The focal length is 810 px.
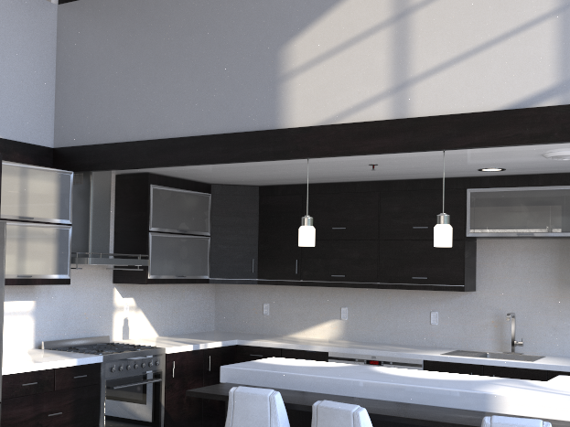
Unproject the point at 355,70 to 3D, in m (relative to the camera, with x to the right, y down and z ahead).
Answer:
(0.42, -0.85, 4.93)

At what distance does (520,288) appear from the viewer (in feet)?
21.9

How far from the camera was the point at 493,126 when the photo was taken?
4.49 meters

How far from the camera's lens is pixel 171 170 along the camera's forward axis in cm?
644

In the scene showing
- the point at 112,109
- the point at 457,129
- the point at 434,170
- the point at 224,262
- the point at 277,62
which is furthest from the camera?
the point at 224,262

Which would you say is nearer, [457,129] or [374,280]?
[457,129]

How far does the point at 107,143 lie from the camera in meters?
5.80

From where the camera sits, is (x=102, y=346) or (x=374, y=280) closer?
(x=102, y=346)

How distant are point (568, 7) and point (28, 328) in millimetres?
4101

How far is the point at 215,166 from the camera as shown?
6.17 m

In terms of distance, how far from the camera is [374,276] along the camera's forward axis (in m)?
6.90

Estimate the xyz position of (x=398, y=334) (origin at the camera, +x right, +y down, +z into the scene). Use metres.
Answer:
(0.98, 1.05, 7.12)

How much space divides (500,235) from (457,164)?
0.89m

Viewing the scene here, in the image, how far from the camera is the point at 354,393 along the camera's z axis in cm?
416

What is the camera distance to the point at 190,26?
217 inches

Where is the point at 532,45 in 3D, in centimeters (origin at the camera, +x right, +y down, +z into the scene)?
(130, -89, 446)

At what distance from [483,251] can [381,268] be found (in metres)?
0.84

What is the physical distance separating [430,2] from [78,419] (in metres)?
3.43

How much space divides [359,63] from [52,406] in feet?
9.46

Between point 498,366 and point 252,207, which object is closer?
point 498,366

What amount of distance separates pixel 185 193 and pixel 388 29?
274cm

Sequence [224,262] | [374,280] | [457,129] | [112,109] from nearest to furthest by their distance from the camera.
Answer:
[457,129] < [112,109] < [374,280] < [224,262]

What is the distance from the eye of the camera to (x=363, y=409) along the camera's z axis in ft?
11.3
